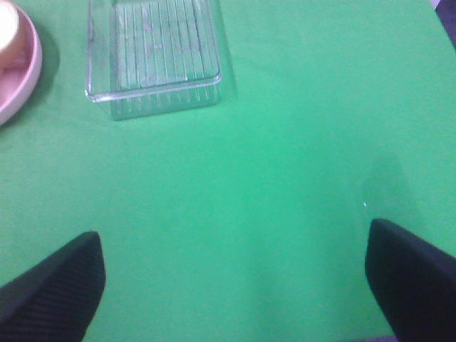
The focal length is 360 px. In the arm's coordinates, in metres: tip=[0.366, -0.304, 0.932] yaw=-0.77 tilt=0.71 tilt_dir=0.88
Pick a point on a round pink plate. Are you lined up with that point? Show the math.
Round pink plate: at (18, 78)
Spot straight below the gripper: (237, 273)
Error right in the picture ≈ -0.246 m
Error up in the picture ≈ 0.214 m
Picture right, in the arm's axes = (cos(yaw), sin(yaw)) = (cos(-0.77), sin(-0.77)) = (0.718, -0.696)
Picture up, in the arm's axes = (-sin(yaw), cos(yaw)) = (0.696, 0.718)
Move = error right * picture right + error up * picture up = -0.246 * (0.718, -0.696) + 0.214 * (0.696, 0.718) = (-0.028, 0.325) m
New position = tip + move = (0.366, -0.304) + (-0.028, 0.325) = (0.338, 0.021) m
Length of the move = sqrt((-0.028)^2 + 0.325^2) = 0.326 m
Lined up (within 0.02 m)? 0.326 >= 0.02, so no
